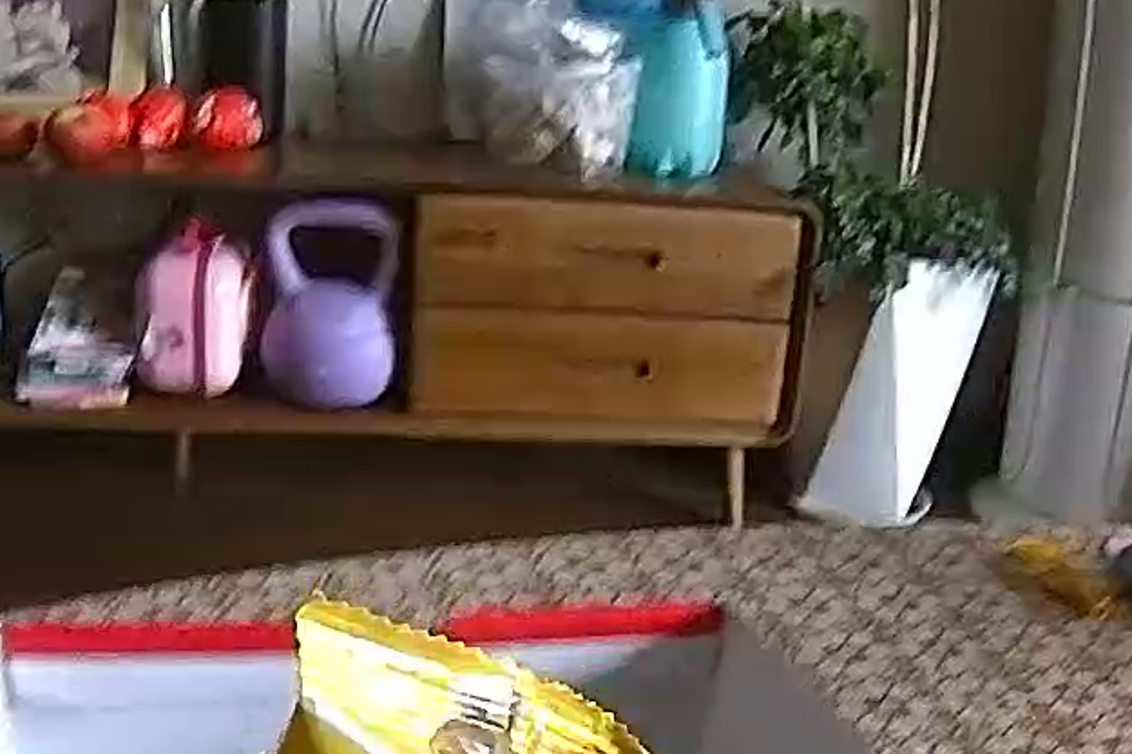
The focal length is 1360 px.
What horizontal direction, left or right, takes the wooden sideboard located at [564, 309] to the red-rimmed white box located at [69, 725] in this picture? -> left
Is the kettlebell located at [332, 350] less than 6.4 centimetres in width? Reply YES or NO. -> NO
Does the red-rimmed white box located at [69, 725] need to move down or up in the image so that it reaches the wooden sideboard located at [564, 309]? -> up
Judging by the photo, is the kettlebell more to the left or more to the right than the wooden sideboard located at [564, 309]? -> left
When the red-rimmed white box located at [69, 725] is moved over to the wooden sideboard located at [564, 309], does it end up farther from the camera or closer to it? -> farther
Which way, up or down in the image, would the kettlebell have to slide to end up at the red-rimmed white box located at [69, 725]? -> down
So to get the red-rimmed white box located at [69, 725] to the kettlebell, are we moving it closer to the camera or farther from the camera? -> farther
